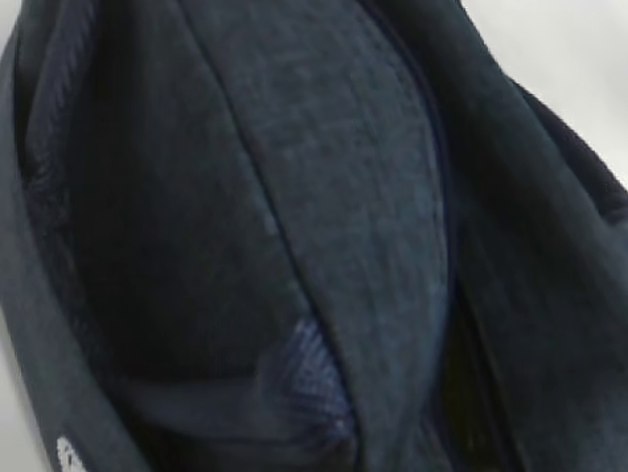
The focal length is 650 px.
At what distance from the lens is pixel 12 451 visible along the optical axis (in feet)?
0.89

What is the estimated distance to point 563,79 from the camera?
0.47m

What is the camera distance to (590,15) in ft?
1.67

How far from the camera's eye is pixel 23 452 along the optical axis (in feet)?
0.90

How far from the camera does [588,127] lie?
45.2 cm

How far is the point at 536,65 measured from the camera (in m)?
0.46

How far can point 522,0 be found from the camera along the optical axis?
1.604ft

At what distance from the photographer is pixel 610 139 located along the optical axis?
17.86 inches
